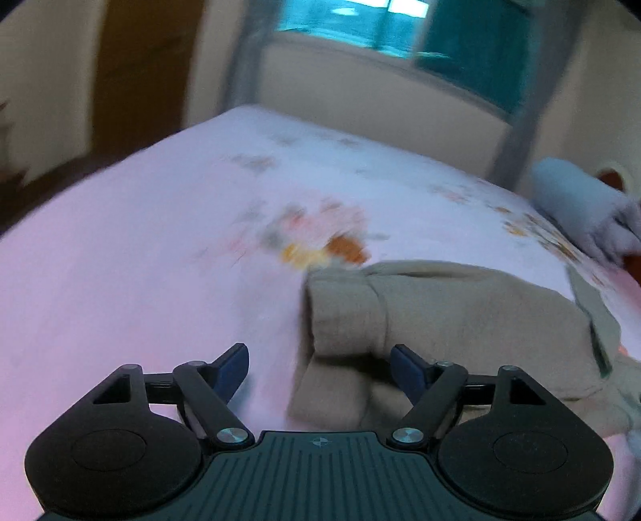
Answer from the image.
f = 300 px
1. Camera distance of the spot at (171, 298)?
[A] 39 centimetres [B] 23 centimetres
[B] 23 centimetres
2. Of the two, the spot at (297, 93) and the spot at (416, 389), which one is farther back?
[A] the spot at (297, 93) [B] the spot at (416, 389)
[A] the spot at (297, 93)
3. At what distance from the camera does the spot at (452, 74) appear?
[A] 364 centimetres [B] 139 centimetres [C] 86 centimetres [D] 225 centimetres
[B] 139 centimetres
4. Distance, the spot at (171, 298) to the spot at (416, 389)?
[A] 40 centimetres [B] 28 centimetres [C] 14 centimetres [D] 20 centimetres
[D] 20 centimetres
